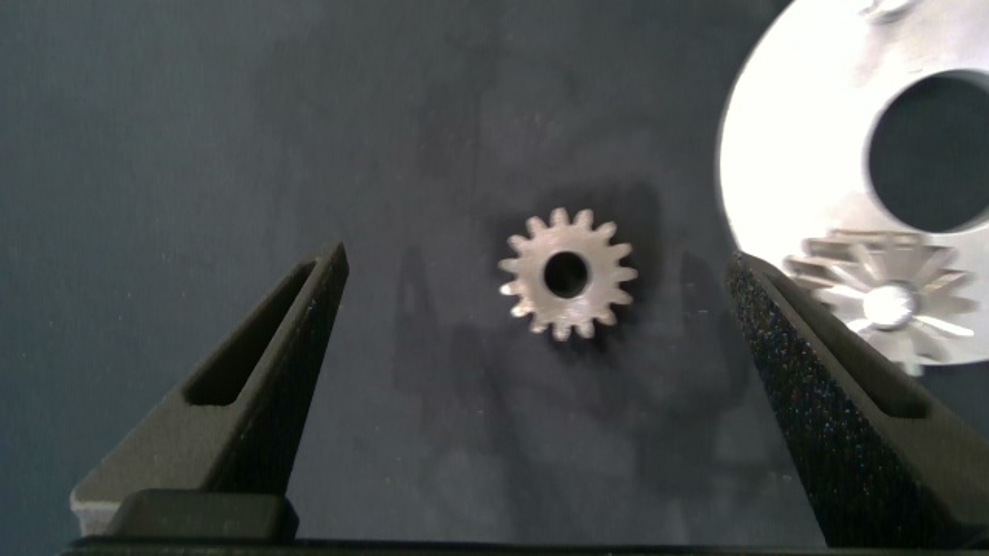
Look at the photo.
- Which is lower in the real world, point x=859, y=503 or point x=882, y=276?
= point x=882, y=276
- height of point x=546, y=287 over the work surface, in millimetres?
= 20
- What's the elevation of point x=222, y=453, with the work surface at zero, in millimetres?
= 123
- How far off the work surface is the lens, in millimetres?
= 183
